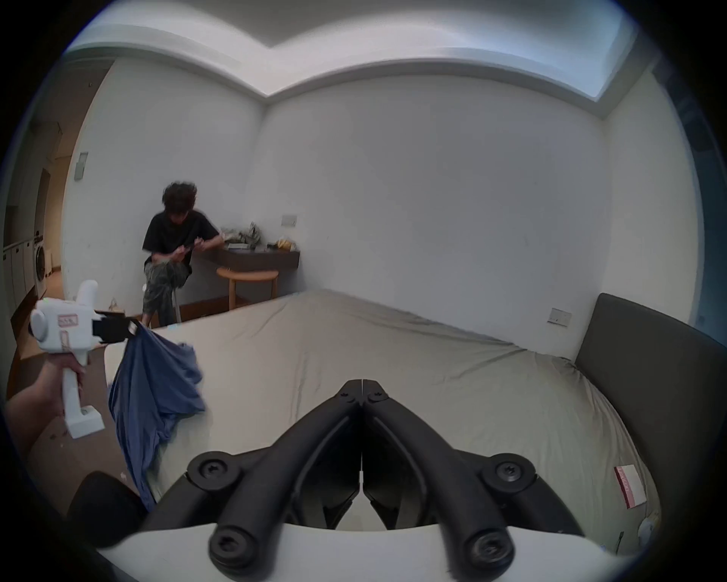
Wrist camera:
Measured from the camera, the spot at (198,237) is 1.2 m away.
A string stretched from the spot at (457,179) to the spot at (211,172) would measure 2.2 m.
A string stretched from the spot at (514,301) to the spot at (311,124) would measure 2.1 m.
The photo places the spot at (514,301) at a depth of 1.1 m.
